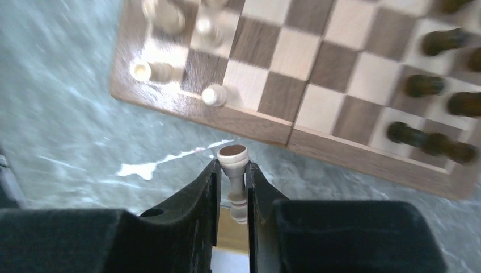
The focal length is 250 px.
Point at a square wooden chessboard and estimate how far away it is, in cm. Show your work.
Pixel: (315, 60)
Opposite edges: (118, 99), (446, 99)
Apparent span = 446 - 118 = 328 px
Actual span ~ 24.0 cm
Distance = focal length * actual span / apparent span = 250 * 24.0 / 328 = 18.3 cm
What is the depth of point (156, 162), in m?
0.223
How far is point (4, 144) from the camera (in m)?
0.232
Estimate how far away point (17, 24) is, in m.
0.209
